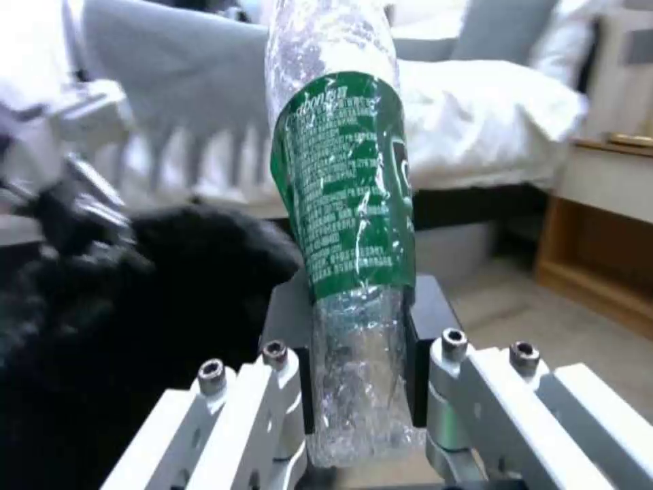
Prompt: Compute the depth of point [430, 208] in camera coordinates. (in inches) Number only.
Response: 40

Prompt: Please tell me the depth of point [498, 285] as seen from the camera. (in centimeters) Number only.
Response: 127

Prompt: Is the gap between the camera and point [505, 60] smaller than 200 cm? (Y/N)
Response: Y

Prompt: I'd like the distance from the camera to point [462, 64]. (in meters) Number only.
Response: 1.29

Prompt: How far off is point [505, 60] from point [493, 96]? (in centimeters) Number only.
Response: 39

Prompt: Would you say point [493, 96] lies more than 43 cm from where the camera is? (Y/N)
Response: Y

